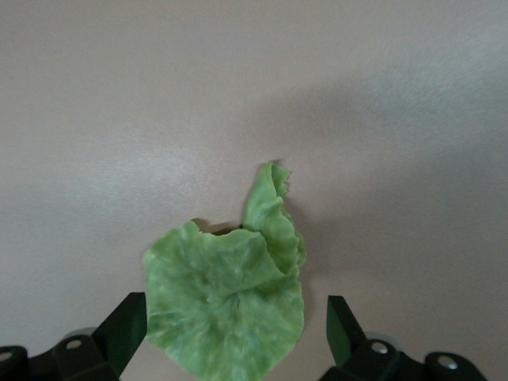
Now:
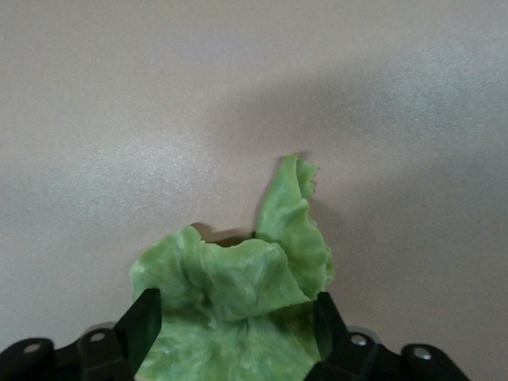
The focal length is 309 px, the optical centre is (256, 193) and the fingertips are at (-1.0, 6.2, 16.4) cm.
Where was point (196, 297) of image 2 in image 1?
[196, 277]
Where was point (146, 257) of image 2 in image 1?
[156, 247]
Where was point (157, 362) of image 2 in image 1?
[166, 333]
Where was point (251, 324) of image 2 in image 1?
[240, 297]
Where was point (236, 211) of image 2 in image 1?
[226, 208]
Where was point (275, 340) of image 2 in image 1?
[260, 308]
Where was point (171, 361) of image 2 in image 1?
[178, 332]
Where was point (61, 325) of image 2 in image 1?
[88, 306]
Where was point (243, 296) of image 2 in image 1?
[233, 275]
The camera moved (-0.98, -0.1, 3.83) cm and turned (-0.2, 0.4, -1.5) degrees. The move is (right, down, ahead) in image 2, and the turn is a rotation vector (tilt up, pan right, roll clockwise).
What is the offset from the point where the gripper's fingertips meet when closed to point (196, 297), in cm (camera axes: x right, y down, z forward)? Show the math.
Same point in image 1: (196, 277)
Lens distortion: small
Without the rotation = (196, 277) rotated by (0.2, -0.4, 1.5) degrees = (192, 274)
Shift in y = 274 - 297 = -23 px
Pixels from centre = 274 - 193 = 81 px
Depth = (focal length · move down - pixels from centre · move ahead) / shift = (309 · (-0.1) - 81 · 3.83) / (-23) = (-30.9 - 310.23) / (-23) = -341.13 / (-23) = 14.8 cm
Right of the camera = (x - centre x) · depth / focal length = (196 - 256) · 14.8 / 309 = -2.9 cm
Down from the camera = (y - centre y) · depth / focal length = (297 - 193) · 14.8 / 309 = 5.0 cm
Offset = (right, down, depth) - fingertips = (-2.9, 5.0, 14.8) - (-1.0, 6.2, 16.4) = (-1.9, -1.2, -1.6) cm
Between the fingers? maybe
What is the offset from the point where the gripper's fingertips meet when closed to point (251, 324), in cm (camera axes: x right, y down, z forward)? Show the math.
Same point in image 1: (240, 297)
Lens distortion: small
Without the rotation = (240, 297) rotated by (0.2, -0.4, 1.5) degrees = (235, 295)
Shift in y = 295 - 324 = -29 px
Pixels from centre = 295 - 193 = 102 px
Depth = (focal length · move down - pixels from centre · move ahead) / shift = (309 · (-0.1) - 102 · 3.83) / (-29) = (-30.9 - 390.66) / (-29) = -421.56 / (-29) = 14.5 cm
Right of the camera = (x - centre x) · depth / focal length = (251 - 256) · 14.5 / 309 = -0.2 cm
Down from the camera = (y - centre y) · depth / focal length = (324 - 193) · 14.5 / 309 = 6.1 cm
Offset = (right, down, depth) - fingertips = (-0.2, 6.1, 14.5) - (-1.0, 6.2, 16.4) = (0.8, -0.1, -1.9) cm
Between the fingers? yes
